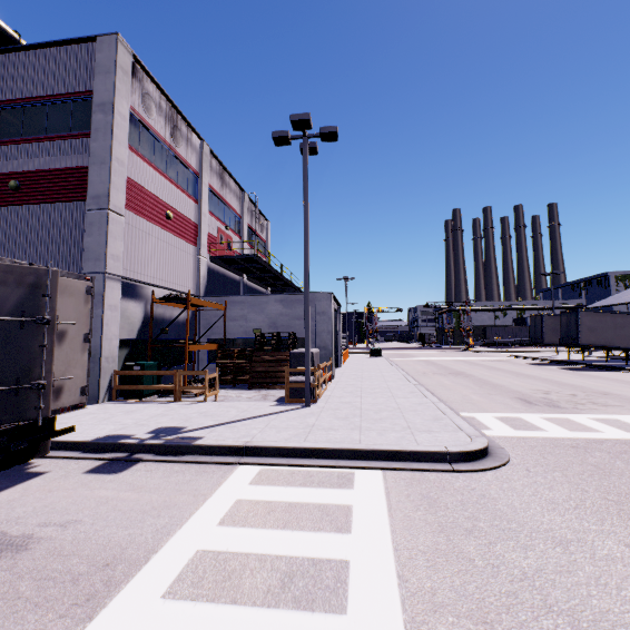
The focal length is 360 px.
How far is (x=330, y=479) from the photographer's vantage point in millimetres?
6712

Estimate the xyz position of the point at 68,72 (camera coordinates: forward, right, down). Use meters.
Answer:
(14.59, -10.44, -10.27)

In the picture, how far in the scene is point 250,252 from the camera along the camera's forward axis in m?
32.3

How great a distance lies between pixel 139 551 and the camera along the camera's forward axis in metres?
4.52

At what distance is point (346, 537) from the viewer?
4791 millimetres

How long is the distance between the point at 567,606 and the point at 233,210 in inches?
1109

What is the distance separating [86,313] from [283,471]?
5.34m

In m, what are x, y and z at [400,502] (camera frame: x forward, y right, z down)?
(5.75, 1.34, 2.94)

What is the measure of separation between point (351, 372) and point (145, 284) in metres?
14.0

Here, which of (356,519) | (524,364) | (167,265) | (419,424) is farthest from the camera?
(524,364)

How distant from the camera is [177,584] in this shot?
3.91m

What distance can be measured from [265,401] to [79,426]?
632 cm

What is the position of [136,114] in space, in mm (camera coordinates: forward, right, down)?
(15712, -8098, -9128)

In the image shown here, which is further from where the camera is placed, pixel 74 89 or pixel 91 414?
pixel 74 89

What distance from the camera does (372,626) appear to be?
3346 millimetres

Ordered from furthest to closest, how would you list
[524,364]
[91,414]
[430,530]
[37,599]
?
[524,364] > [91,414] > [430,530] > [37,599]

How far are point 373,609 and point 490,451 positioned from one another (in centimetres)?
552

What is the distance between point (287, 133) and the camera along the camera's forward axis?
41.7ft

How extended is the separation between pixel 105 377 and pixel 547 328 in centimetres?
3459

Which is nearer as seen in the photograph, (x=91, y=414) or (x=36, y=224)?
(x=91, y=414)

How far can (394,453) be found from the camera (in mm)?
7495

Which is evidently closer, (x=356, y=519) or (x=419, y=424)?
(x=356, y=519)

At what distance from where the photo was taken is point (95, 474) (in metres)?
7.06
